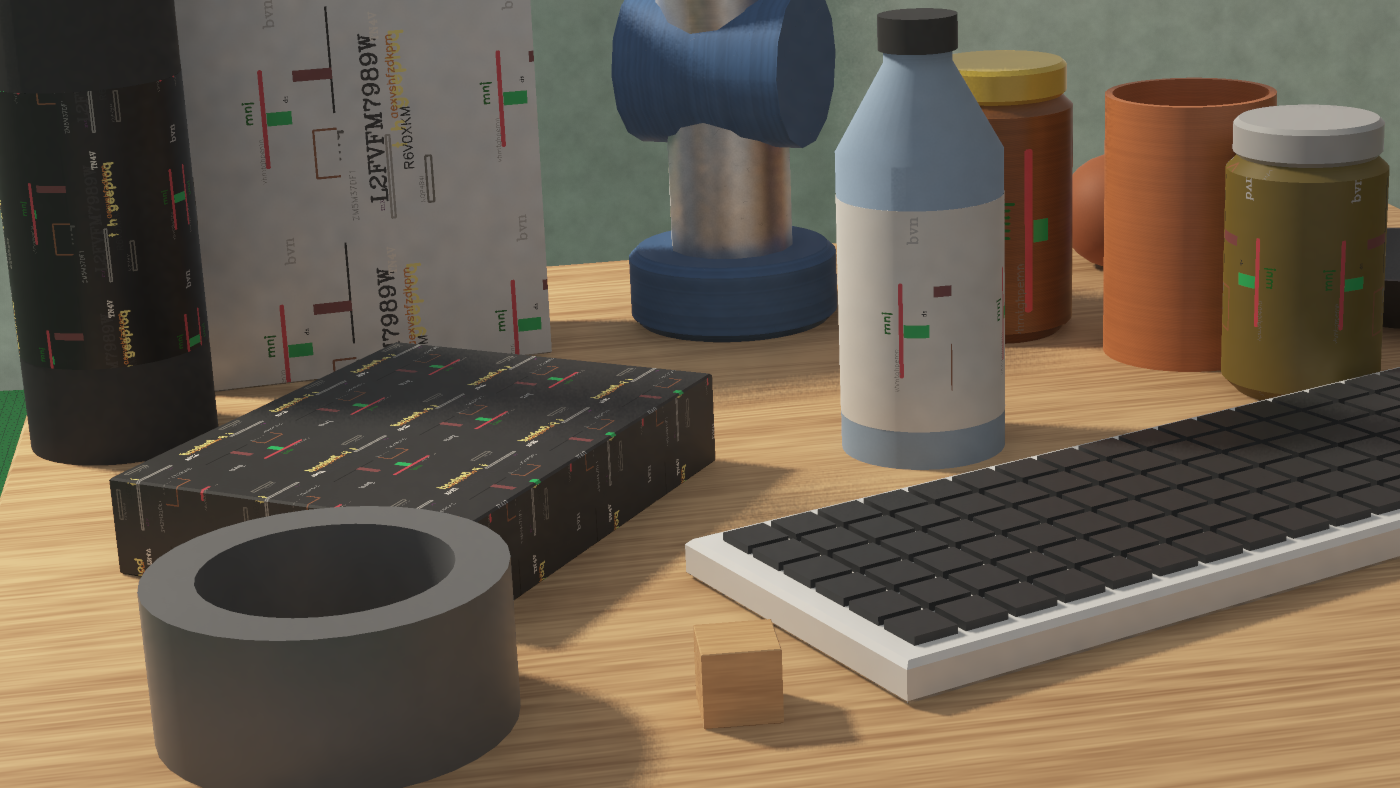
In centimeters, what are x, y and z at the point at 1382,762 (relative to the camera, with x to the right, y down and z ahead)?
(18.8, 10.2, 66.3)

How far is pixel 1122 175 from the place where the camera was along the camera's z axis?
101.6cm

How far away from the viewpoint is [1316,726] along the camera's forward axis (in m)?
0.69

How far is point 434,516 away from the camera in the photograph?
0.74m

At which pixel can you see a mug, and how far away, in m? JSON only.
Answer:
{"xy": [1168, 217], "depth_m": 1.006}

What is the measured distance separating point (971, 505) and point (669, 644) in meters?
0.13

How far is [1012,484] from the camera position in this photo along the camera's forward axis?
2.768 ft

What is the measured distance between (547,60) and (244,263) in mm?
3230

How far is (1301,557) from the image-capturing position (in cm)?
78.0

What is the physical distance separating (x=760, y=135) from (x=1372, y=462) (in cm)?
34.2

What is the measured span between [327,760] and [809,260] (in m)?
0.49

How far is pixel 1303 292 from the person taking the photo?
953 millimetres

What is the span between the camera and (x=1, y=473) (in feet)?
12.81

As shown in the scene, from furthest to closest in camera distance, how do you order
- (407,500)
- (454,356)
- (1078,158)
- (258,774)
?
(1078,158), (454,356), (407,500), (258,774)

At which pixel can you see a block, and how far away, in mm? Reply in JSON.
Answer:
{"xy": [738, 674], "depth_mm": 697}

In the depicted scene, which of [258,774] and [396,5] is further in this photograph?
[396,5]

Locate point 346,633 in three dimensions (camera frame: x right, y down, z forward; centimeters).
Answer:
(-9.6, 6.5, 65.6)

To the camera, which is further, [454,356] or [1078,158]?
[1078,158]

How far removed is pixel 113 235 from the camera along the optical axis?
3.070 ft
